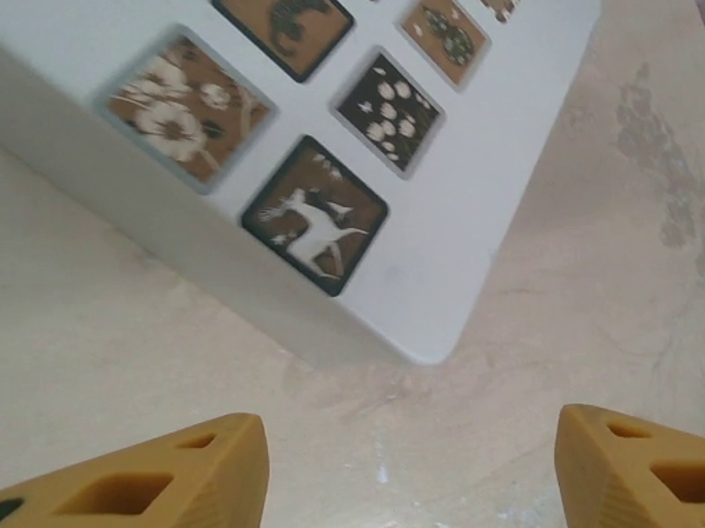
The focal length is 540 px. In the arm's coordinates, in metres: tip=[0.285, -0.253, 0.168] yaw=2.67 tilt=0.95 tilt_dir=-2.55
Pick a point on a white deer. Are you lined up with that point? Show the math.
White deer: pixel (322, 232)
Going straight down, the gripper lands at: (188, 424)
Offset right in the picture ≈ 0.012 m
Offset up in the picture ≈ 0.058 m
Picture right, in the arm's axes = (cos(yaw), sin(yaw)) = (cos(2.67), sin(2.67)) = (-0.891, 0.454)
Picture up, in the arm's axes = (-sin(yaw), cos(yaw)) = (-0.454, -0.891)
Move = offset right × picture right + offset up × picture up = 0.012 × (-0.891, 0.454) + 0.058 × (-0.454, -0.891) = (-0.037, -0.046) m
Goal = tip + move = (0.285, -0.253) + (-0.037, -0.046) = (0.248, -0.299) m
Distance to move = √((-0.037)² + (-0.046)²) = 0.059 m
Lined up (within 0.02 m)? 0.059 ≥ 0.02, so no
